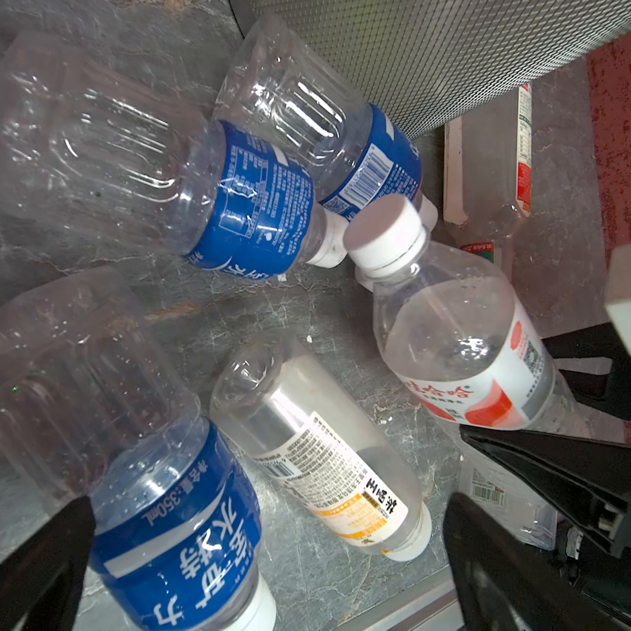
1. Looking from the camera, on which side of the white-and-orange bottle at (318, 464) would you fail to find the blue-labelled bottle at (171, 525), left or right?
Right
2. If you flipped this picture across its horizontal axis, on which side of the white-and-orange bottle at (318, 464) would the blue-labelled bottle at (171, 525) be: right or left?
Left
